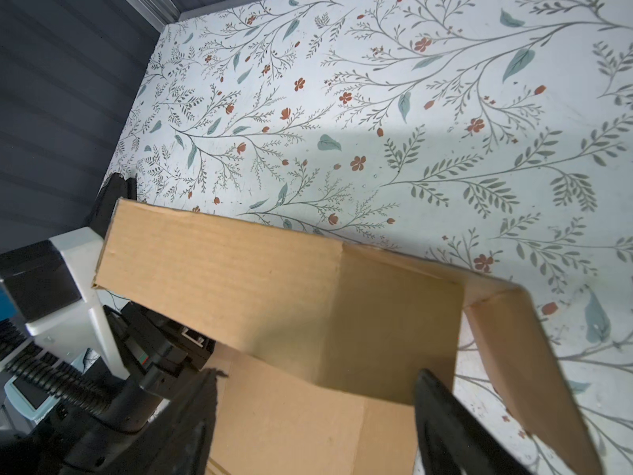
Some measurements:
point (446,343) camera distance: 0.097 m
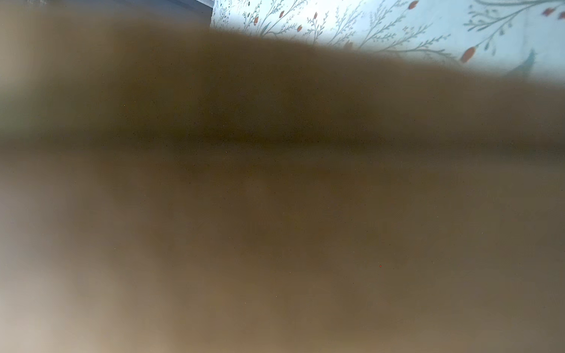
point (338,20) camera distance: 0.262 m
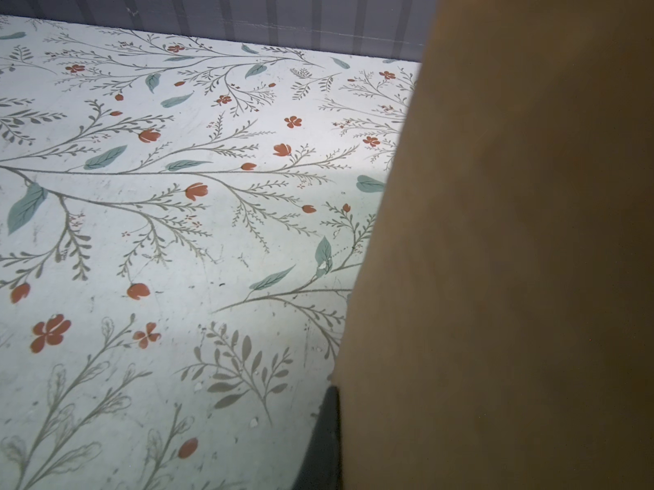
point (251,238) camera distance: 0.183 m
